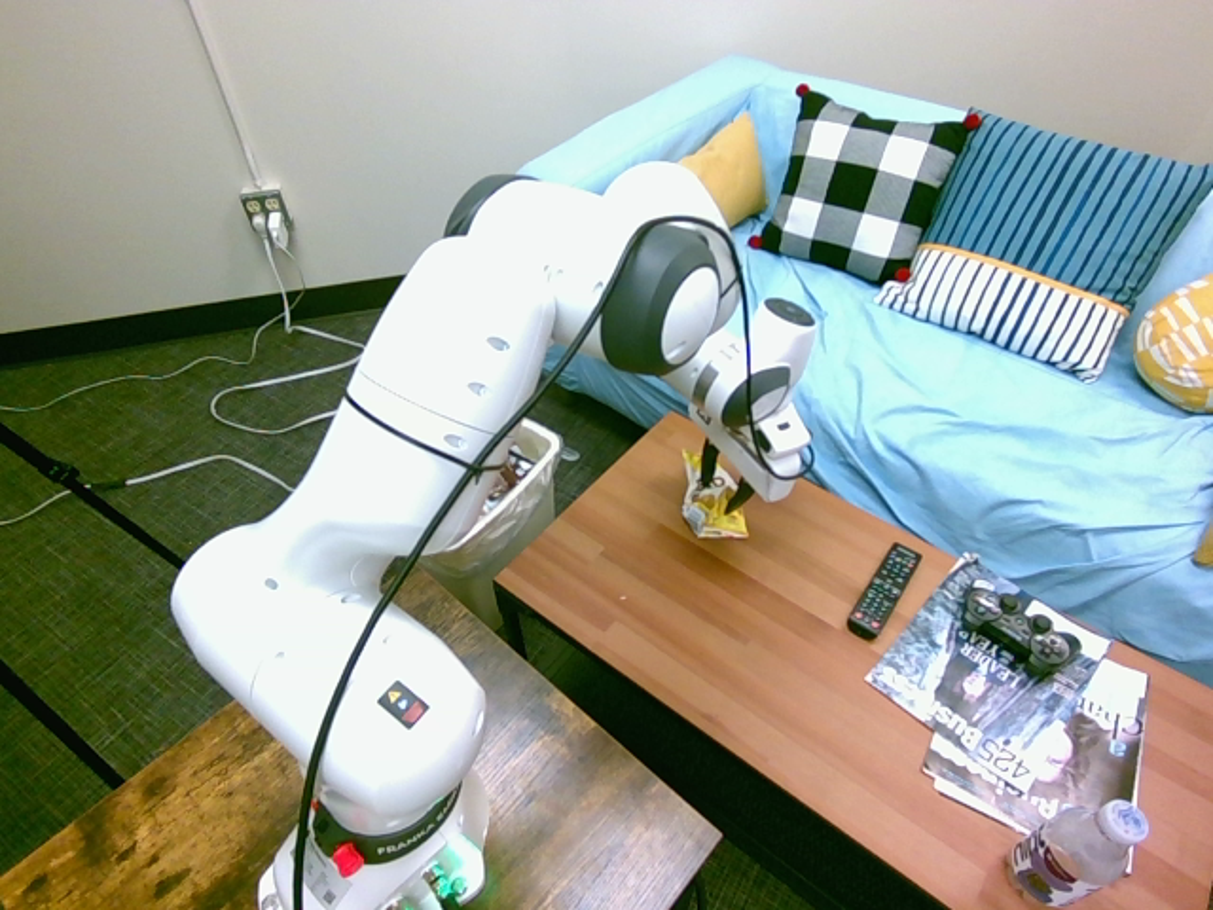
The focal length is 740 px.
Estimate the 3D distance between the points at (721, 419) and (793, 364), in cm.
11.8
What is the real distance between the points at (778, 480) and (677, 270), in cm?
55.9
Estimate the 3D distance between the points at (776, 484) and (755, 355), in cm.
20.1
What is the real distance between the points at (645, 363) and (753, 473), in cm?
56.3
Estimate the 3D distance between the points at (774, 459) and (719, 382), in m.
0.165
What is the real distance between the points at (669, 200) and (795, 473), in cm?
51.9
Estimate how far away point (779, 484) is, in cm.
98.3
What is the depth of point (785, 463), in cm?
97.1
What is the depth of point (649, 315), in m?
0.470
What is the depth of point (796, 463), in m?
0.981
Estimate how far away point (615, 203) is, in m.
0.518
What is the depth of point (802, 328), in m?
0.878
